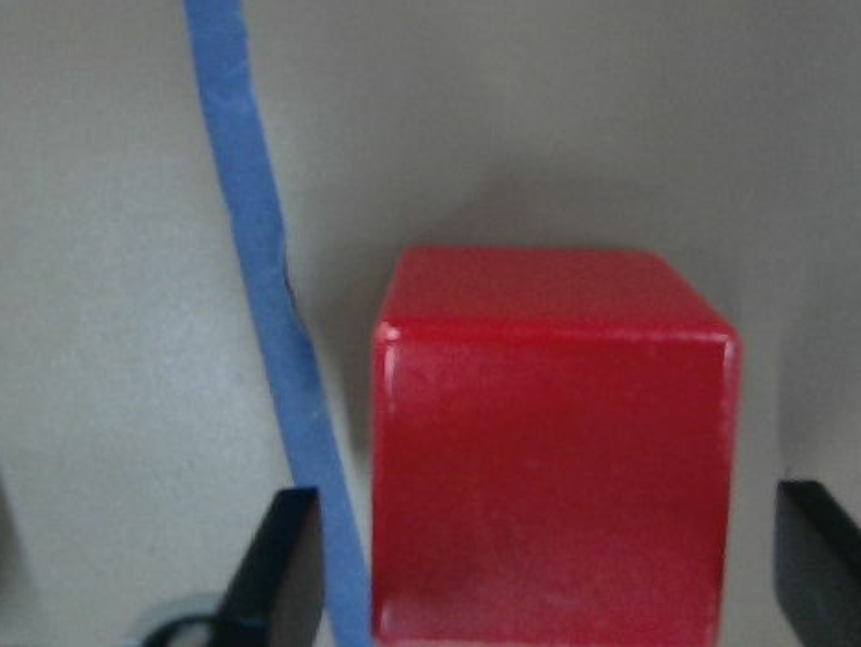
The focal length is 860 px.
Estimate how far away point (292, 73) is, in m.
0.15
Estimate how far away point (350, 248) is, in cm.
16.0
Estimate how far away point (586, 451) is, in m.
0.11
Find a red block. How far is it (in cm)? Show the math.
Position in the image: (557, 387)
Endpoints: (375, 445), (730, 448)
Size in the image = √((730 − 375)² + (448 − 445)²) = 355 px
True size ≈ 4.7 cm
Distance = focal length × true size / size in the image = 860 × 4.7 / 355 = 11.4 cm
